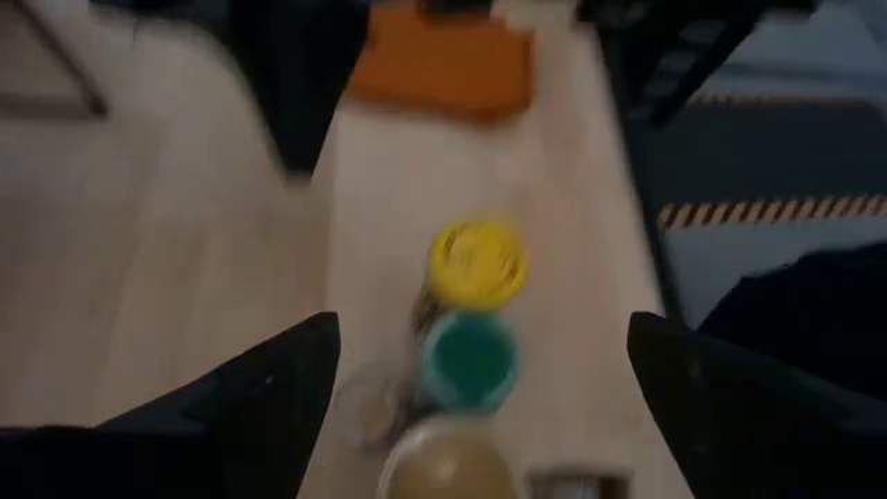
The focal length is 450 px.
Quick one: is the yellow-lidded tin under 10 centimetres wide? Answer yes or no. Yes
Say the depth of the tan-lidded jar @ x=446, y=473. 16.2 centimetres
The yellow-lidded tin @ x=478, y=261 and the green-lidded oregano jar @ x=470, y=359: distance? 4.4 centimetres
